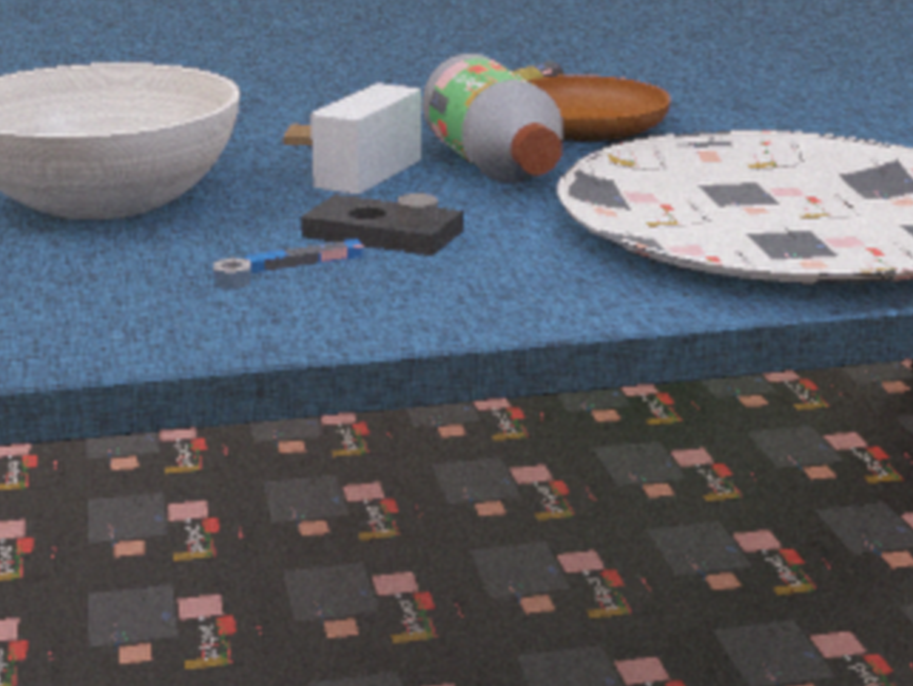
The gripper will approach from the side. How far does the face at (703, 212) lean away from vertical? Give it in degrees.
roughly 90 degrees

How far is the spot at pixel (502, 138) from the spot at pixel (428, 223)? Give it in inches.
roughly 4.5 inches

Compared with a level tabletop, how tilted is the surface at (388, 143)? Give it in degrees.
roughly 90 degrees

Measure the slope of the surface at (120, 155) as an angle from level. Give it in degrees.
roughly 75 degrees

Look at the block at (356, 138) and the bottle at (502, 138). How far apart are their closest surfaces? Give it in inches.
roughly 0.3 inches

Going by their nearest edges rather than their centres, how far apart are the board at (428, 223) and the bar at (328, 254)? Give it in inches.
roughly 0.3 inches

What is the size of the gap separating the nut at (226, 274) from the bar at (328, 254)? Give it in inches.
roughly 0.2 inches

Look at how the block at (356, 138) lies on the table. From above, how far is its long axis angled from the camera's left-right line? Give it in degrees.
roughly 63 degrees

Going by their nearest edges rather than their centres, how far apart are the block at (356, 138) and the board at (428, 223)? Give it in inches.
roughly 1.6 inches

